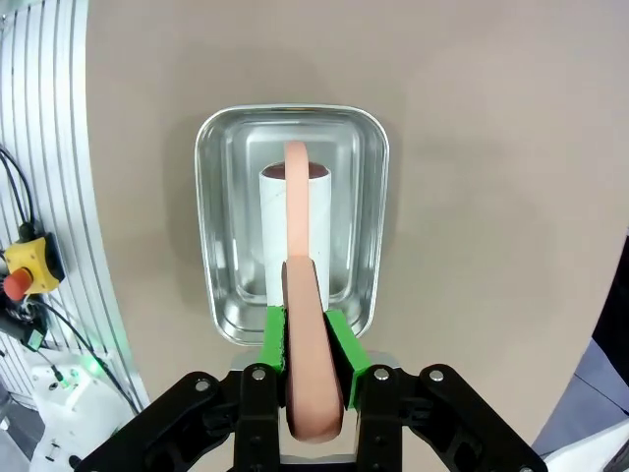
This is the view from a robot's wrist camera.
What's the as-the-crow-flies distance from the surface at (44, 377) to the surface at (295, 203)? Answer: The distance separating the surface at (44, 377) and the surface at (295, 203) is roughly 66.6 cm.
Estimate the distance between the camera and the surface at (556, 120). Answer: Along the camera's viewing axis, the surface at (556, 120) is 26.9 cm out.
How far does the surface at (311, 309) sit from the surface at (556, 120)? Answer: A string stretched from the surface at (556, 120) to the surface at (311, 309) would measure 29.6 cm.
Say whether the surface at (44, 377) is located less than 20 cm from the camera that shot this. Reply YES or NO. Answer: NO
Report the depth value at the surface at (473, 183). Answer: The surface at (473, 183) has a depth from the camera of 29.0 cm.
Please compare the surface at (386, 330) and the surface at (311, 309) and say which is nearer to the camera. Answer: Looking at the surface at (386, 330) and the surface at (311, 309), what sits nearer the lens is the surface at (311, 309).
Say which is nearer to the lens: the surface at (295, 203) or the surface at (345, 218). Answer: Looking at the surface at (295, 203) and the surface at (345, 218), what sits nearer the lens is the surface at (295, 203).
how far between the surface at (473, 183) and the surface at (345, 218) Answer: The straight-line distance between the surface at (473, 183) and the surface at (345, 218) is 11.8 cm.
